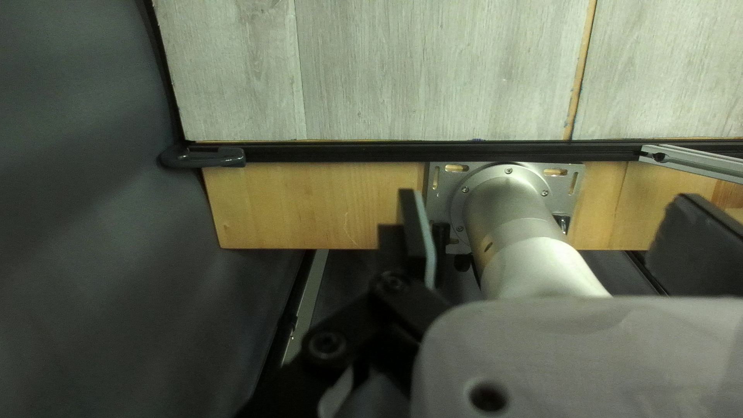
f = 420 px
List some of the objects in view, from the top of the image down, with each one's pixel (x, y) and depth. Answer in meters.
- light wooden board: [233, 65], 0.467 m
- light wooden board: [655, 68], 0.444 m
- light wooden board: [380, 69], 0.460 m
- light wooden board: [647, 189], 0.506 m
- light wooden board: [255, 205], 0.547 m
- light wooden board: [591, 227], 0.535 m

